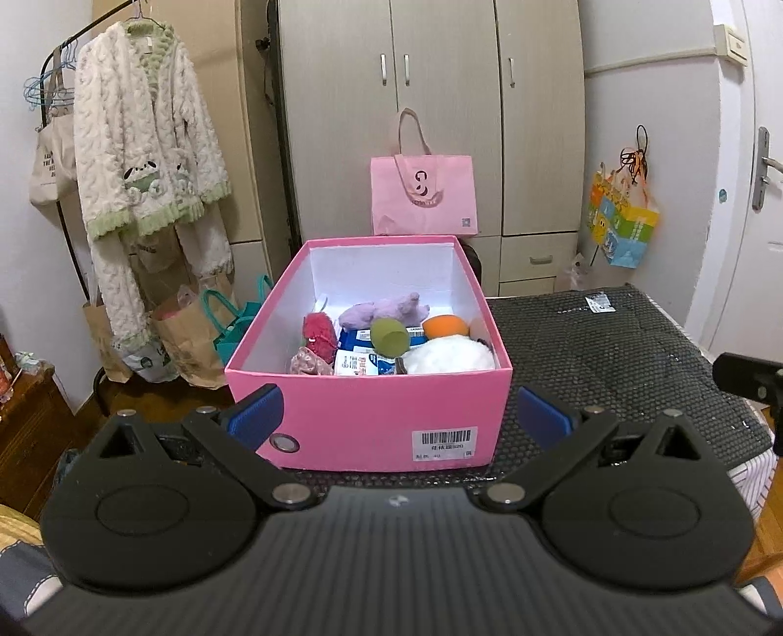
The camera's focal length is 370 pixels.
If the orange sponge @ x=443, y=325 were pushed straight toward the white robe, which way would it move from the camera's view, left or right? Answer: left
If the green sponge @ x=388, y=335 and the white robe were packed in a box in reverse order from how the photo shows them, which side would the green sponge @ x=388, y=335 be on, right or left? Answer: left
